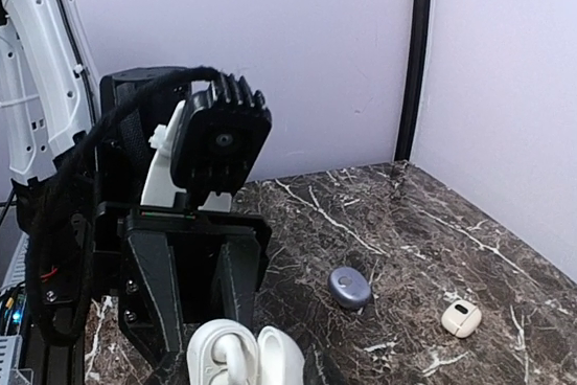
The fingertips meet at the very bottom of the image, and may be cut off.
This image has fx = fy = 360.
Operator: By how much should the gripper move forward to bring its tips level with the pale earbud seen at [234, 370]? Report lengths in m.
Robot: 0.012 m.
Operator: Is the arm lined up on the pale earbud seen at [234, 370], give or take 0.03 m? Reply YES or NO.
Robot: YES.
